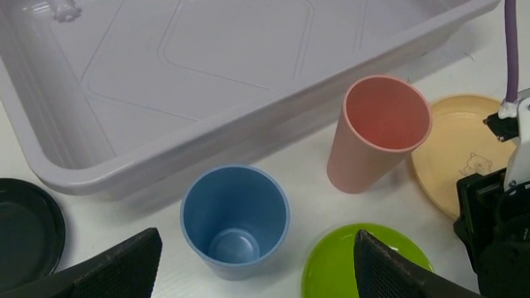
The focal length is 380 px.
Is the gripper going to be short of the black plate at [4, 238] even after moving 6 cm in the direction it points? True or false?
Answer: True.
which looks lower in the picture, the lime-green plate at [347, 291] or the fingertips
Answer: The lime-green plate at [347, 291].
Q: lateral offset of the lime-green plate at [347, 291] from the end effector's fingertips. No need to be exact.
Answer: Right by 9 cm.
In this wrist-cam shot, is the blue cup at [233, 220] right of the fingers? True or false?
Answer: False.
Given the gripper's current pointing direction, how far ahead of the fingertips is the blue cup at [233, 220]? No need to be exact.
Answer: 16 cm.
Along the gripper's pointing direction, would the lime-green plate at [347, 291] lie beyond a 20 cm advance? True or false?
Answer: False.
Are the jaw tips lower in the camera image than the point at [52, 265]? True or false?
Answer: False.
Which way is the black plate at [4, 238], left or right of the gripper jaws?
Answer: Left.
